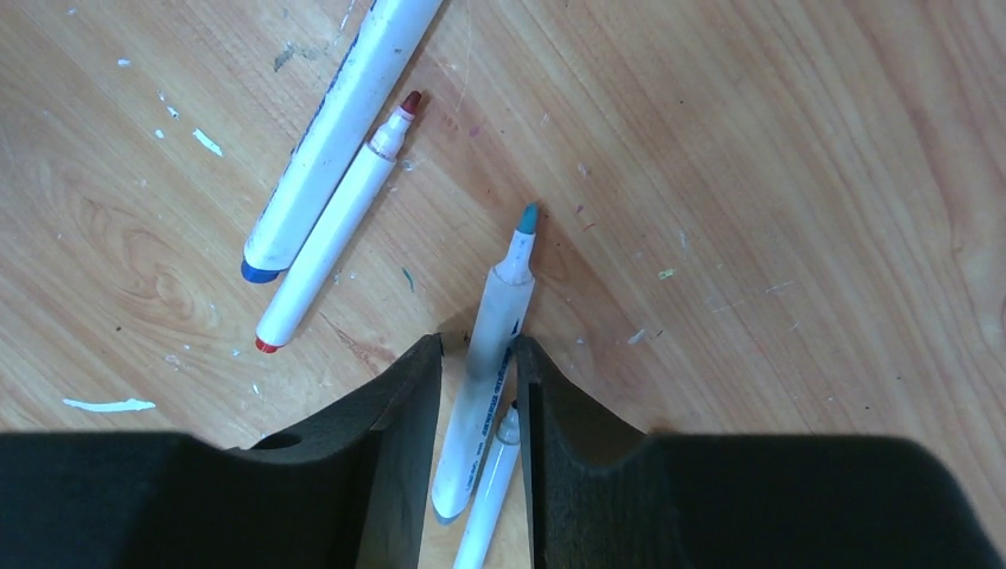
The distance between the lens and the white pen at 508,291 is 14 centimetres.
